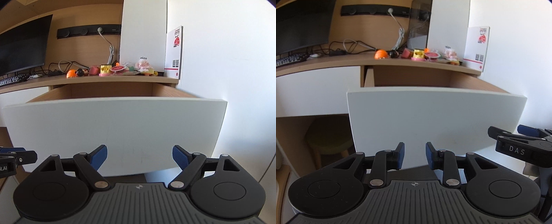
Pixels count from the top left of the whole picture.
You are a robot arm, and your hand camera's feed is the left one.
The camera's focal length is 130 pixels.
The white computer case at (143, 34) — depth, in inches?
It's roughly 19.4 in from the lens.
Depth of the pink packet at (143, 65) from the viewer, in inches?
It's 18.6 in away.
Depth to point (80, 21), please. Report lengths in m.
It's about 0.714 m away.
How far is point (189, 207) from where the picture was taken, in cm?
The depth is 4.1 cm.
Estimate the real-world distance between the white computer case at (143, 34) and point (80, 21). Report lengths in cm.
Roughly 64.2 cm.
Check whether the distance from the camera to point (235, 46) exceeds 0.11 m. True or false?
true
